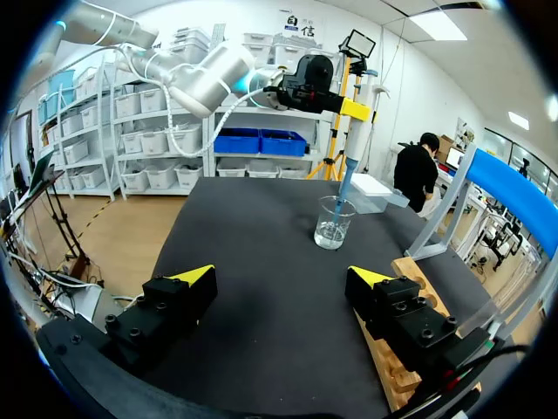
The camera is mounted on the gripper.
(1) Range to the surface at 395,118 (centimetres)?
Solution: Approximately 215.6 centimetres
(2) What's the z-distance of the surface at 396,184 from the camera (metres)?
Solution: Approximately 1.438 metres
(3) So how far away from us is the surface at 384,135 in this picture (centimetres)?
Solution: Approximately 227.9 centimetres
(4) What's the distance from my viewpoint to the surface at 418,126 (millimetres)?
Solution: Approximately 2239 millimetres
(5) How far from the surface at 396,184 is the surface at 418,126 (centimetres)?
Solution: Approximately 183.3 centimetres
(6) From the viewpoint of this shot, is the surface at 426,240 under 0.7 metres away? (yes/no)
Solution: Yes
